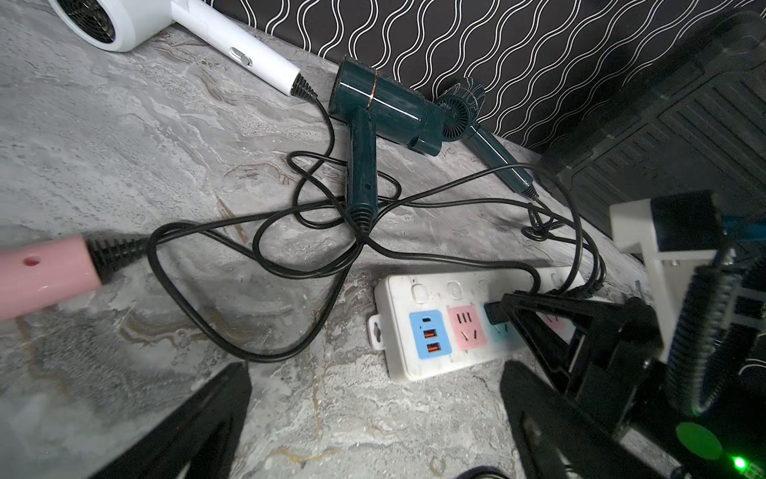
**If both were identical tools, which would look larger to this wrist camera, the pink blow dryer or the white power strip?
a. the pink blow dryer b. the white power strip**
a.

**If the photo is flipped horizontally, on which side of the white power strip would the pink blow dryer appear: right or left?
a. left b. right**
b.

**In a mirrored copy of this image, which would be further left, the pink blow dryer or the white power strip?
a. the pink blow dryer b. the white power strip**
b.

